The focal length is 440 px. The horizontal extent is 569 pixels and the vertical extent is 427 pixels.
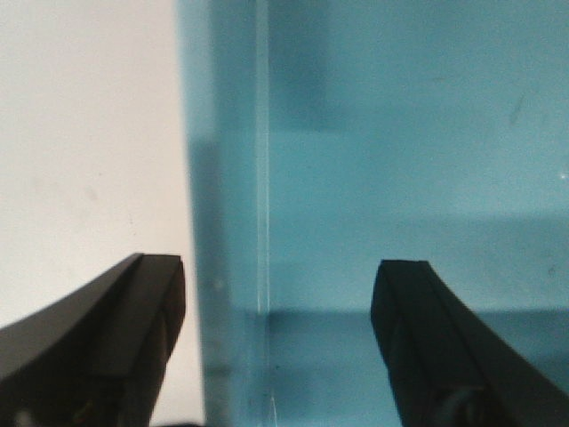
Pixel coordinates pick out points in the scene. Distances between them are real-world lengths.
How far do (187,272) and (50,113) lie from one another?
0.307ft

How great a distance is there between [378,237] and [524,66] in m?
0.09

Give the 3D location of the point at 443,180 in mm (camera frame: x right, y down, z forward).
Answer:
(70, -6, 185)

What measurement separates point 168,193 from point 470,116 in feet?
0.44

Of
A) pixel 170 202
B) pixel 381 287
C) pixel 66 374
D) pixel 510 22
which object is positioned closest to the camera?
pixel 66 374

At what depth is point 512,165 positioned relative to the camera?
0.625 feet

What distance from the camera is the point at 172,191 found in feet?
0.66

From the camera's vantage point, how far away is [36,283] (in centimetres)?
21.8

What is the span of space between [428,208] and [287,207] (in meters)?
0.06

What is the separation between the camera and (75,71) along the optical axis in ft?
0.59

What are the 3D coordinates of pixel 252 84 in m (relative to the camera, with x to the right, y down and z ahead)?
(-0.009, -0.044, 0.179)

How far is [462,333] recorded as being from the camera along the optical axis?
8.5cm

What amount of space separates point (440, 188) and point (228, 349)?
0.11 metres

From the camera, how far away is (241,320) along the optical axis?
0.20 metres

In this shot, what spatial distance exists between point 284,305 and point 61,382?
0.16 m

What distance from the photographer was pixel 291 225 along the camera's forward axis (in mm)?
205

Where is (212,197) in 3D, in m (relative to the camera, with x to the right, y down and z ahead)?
(-0.025, 0.001, 0.178)

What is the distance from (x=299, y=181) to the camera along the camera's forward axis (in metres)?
0.19

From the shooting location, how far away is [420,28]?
15.5 cm

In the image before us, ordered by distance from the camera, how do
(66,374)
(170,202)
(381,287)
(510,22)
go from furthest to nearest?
(170,202) > (510,22) > (381,287) > (66,374)

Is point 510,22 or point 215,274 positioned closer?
point 510,22

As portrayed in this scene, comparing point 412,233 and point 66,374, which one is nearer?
point 66,374
